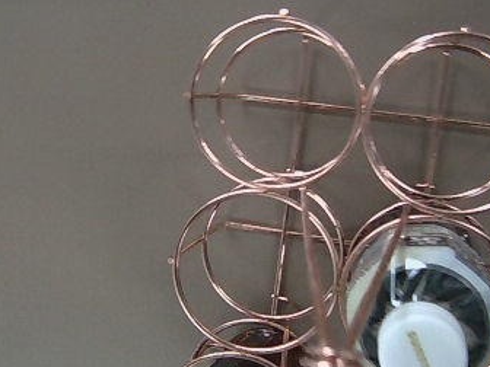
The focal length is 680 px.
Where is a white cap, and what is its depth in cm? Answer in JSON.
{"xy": [422, 341], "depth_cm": 26.4}
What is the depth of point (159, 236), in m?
0.478
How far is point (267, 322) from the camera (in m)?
0.455
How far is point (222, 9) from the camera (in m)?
0.454
